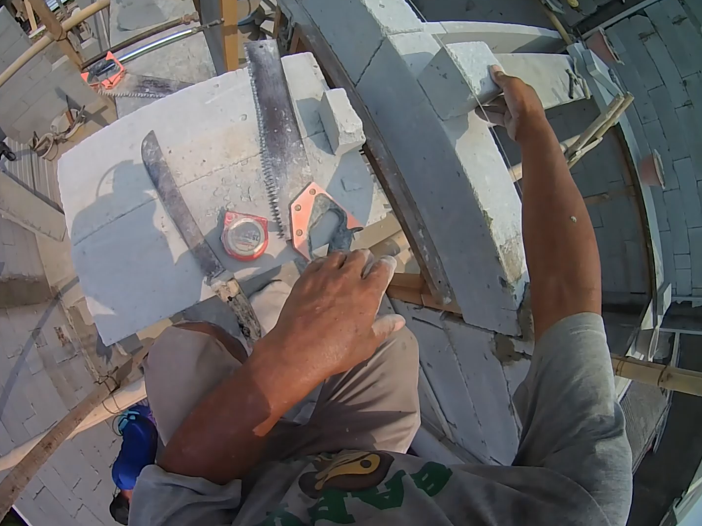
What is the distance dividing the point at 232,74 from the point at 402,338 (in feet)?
1.982

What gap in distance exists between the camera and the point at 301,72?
50.7 centimetres

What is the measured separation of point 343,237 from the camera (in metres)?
0.511

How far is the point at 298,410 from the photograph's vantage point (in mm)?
678

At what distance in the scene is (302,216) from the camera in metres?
0.491

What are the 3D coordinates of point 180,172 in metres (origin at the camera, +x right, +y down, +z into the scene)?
(-0.291, -0.154, 0.445)

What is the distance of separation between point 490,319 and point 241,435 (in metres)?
0.505

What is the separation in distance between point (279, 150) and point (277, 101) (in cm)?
10.1

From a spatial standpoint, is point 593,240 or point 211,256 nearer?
point 593,240

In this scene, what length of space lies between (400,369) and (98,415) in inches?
33.67

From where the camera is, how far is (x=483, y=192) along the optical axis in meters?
0.448

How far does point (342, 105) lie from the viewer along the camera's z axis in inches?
17.78

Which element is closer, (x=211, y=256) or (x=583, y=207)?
(x=583, y=207)

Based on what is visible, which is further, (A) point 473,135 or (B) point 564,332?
(A) point 473,135

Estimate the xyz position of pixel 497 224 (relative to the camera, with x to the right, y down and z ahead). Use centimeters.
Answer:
(24.1, -6.2, 45.6)

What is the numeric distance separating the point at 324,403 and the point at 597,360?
0.441 m

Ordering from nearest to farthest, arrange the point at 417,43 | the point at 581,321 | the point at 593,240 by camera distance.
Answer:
the point at 581,321
the point at 593,240
the point at 417,43

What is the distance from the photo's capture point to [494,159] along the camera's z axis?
1.499 feet

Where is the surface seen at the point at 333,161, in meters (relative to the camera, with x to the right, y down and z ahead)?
(-0.032, -0.185, 0.532)

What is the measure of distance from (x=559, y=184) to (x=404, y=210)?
14.86 inches

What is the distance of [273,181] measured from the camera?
1.607 feet

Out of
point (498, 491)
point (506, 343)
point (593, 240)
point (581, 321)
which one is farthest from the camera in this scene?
point (506, 343)

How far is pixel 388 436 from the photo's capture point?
1.430ft
